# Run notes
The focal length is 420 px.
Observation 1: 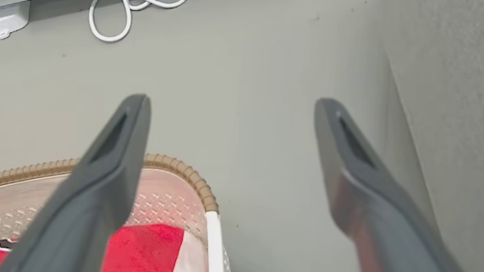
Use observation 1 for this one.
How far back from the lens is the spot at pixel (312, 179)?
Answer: 48.4 centimeters
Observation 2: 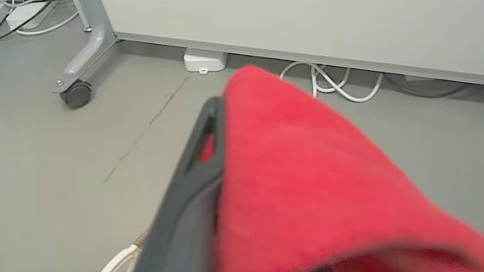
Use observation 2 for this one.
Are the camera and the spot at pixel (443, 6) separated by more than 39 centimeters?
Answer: yes
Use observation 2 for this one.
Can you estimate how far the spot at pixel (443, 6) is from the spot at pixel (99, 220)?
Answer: 64.9 centimeters
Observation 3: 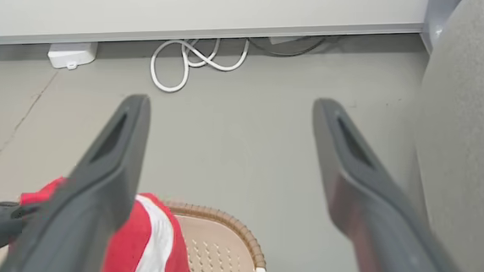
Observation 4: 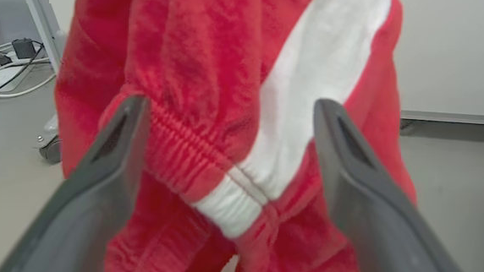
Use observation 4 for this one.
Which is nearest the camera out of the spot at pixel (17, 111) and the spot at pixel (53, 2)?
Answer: the spot at pixel (53, 2)
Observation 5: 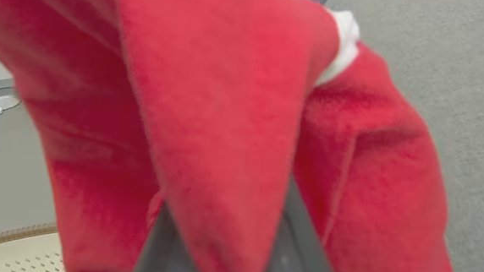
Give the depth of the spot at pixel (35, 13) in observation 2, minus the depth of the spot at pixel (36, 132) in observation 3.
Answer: 45.5 centimeters
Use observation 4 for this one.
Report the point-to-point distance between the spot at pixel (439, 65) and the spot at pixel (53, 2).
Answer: 81.4 centimeters
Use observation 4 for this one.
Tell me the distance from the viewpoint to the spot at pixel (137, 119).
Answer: 9.6 centimeters
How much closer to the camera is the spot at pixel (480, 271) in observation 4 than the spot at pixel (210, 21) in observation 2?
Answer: 17.9 centimeters
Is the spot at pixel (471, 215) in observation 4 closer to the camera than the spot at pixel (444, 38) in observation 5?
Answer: no
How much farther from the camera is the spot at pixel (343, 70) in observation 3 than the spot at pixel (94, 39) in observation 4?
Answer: 64.6 centimeters
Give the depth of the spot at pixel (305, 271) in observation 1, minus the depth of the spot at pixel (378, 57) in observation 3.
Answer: -35.2 centimeters
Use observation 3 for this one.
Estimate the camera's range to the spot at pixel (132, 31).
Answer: 79.0 centimeters
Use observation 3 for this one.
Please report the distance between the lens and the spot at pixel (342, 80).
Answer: 75.7 centimeters
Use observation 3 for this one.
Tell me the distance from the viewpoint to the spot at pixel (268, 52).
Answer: 82.7 centimeters
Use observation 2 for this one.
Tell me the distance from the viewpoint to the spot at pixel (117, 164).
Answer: 76.6 centimeters
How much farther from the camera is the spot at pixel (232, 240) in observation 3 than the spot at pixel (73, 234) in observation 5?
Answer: 30.8 centimeters
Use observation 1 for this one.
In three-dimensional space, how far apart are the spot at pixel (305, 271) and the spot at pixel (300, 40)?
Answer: 32.5 centimeters
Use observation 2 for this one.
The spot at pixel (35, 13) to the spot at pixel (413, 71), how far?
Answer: 107.5 centimeters
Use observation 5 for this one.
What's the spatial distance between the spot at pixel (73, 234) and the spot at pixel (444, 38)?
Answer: 33.1 centimeters
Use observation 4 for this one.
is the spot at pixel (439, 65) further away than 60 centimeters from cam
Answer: yes
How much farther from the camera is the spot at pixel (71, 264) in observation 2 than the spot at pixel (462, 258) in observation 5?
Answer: 40.7 centimeters
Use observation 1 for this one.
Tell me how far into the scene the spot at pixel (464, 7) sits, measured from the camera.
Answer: 21.1 centimeters
